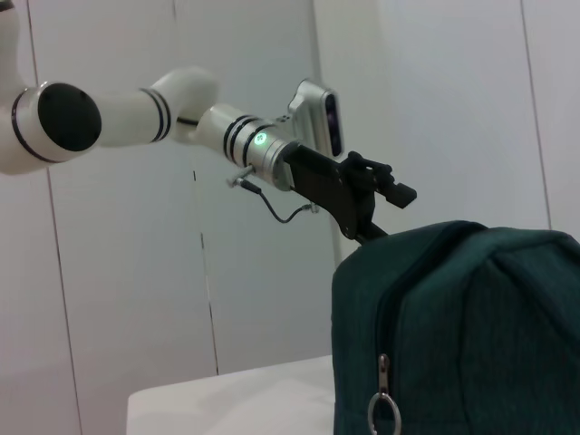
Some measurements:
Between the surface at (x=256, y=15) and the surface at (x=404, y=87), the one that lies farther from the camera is the surface at (x=256, y=15).
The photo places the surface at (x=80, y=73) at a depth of 4.6 feet.
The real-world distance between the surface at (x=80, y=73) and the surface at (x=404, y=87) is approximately 2.8 feet.
